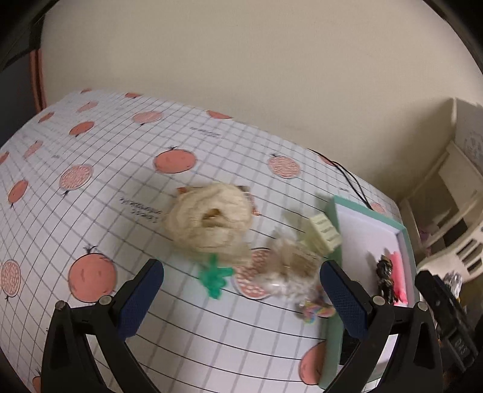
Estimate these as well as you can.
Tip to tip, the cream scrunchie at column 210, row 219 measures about 9.7 centimetres.
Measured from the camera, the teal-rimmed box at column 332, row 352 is 14.3 centimetres away.
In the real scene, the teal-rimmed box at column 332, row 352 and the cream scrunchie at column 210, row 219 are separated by 21.2 centimetres, point to point.
